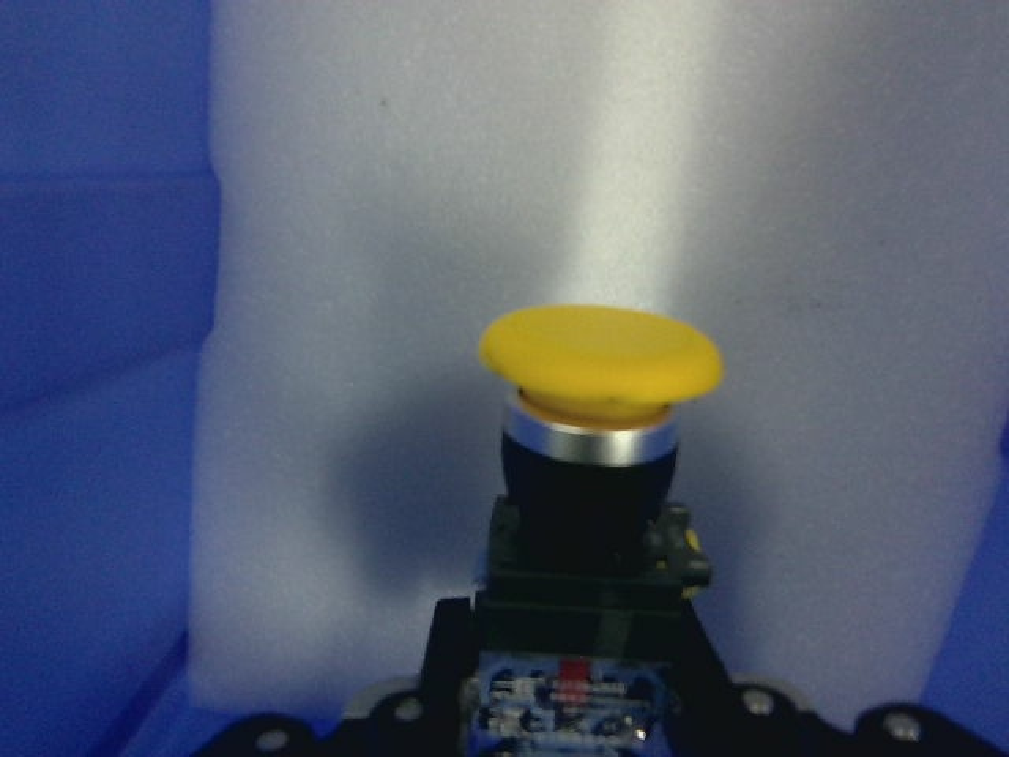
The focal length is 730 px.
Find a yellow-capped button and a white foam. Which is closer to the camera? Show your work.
Yellow-capped button: pixel (601, 363), depth ~ 12.4 cm
White foam: pixel (779, 174), depth ~ 14.8 cm
Depths: 12.4 < 14.8
Closer: yellow-capped button
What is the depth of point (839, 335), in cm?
15.7
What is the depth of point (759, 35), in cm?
14.2
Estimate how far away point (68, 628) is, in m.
0.131
